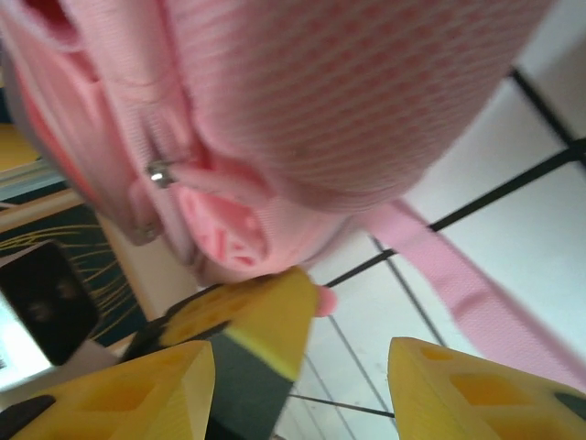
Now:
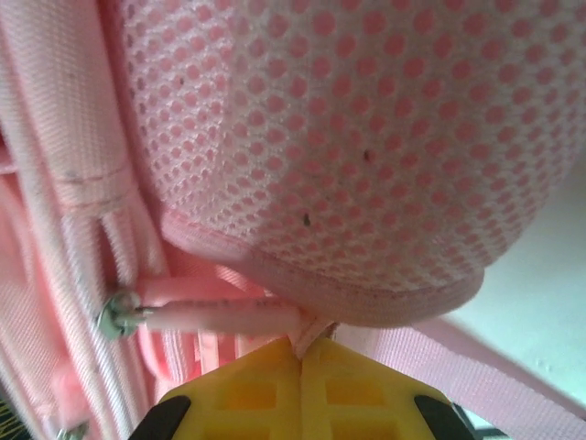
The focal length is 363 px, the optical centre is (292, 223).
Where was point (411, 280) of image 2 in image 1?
moved
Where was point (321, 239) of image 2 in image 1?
moved
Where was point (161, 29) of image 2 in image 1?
out of view
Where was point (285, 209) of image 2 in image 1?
moved
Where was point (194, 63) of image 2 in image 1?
moved
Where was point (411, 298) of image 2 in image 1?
moved
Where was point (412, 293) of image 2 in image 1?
moved
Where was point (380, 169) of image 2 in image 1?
moved
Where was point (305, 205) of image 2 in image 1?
moved
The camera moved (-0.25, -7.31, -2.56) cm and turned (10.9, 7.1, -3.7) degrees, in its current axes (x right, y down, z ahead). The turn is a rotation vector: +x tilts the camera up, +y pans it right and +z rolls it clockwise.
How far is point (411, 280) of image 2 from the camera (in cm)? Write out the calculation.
Match in image 1: it moved, so can't triangulate
Depth by eye ≈ 7.3 cm
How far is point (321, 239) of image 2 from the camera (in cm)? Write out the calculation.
Match in image 1: it moved, so can't triangulate
Depth by eye ≈ 7.2 cm
